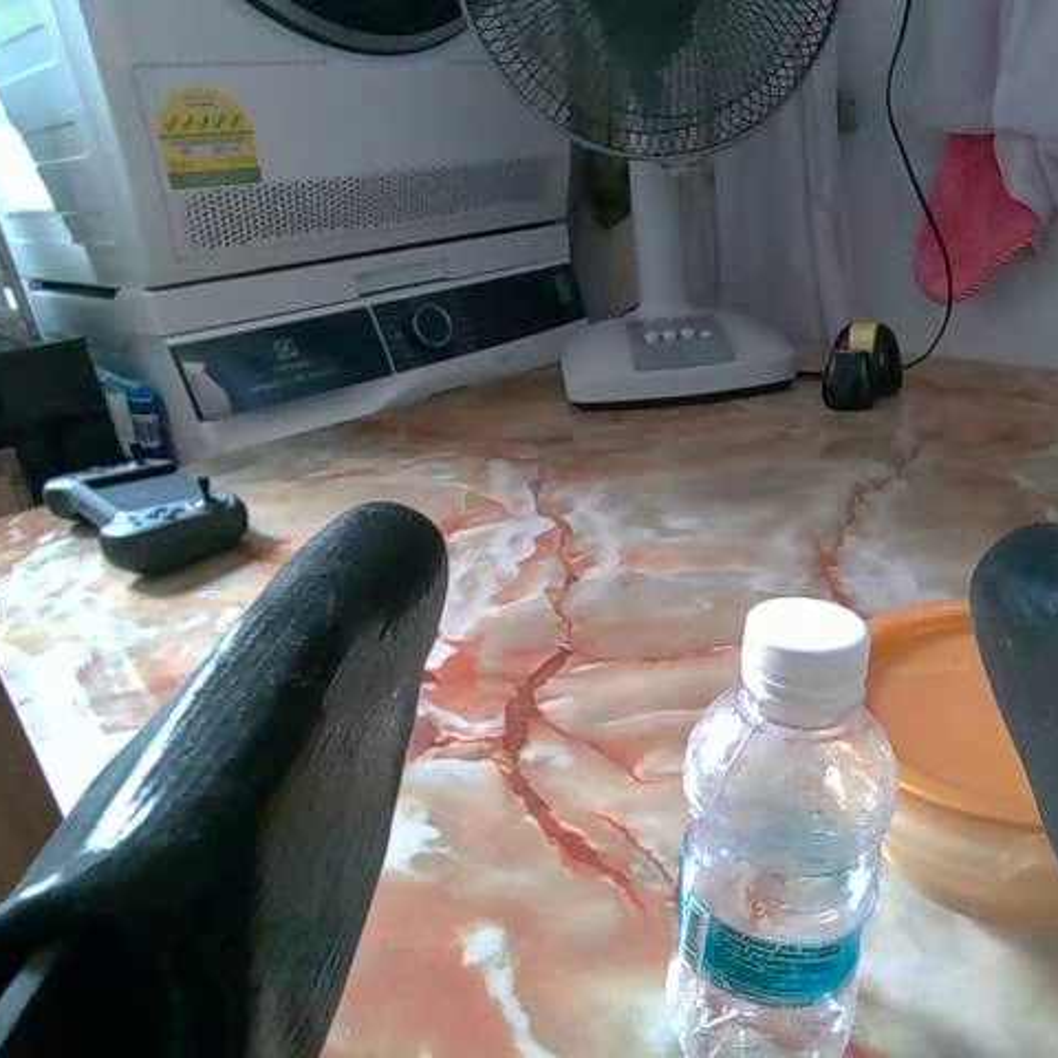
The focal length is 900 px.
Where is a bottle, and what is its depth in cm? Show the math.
Position in the image: (783, 849)
Opposite edges: (685, 823), (888, 837)
Span in the image = √((888 - 685)² + (837 - 823)²) = 203 px
Physical span ≈ 4.8 cm
Distance = focal length × physical span / span in the image = 900 × 4.8 / 203 = 21.3 cm
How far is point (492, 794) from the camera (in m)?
0.36
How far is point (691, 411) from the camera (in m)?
0.84
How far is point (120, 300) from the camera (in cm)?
93.6
